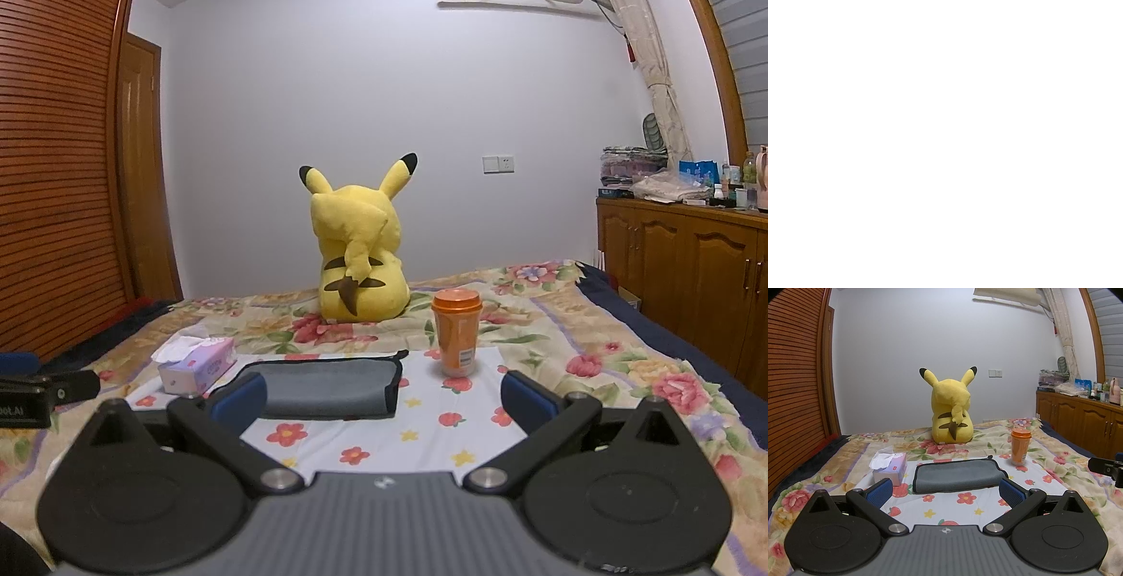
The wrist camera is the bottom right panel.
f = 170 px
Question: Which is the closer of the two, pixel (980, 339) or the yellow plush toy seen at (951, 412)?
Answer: the yellow plush toy seen at (951, 412)

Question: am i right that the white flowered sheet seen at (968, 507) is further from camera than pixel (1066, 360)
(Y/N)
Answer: N

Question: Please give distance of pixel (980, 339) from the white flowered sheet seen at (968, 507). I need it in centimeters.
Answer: 190.4 centimeters

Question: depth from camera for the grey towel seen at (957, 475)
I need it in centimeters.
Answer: 55.6 centimeters

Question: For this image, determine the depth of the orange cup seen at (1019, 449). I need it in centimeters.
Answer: 59.0 centimeters

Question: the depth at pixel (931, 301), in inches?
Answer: 56.8 inches

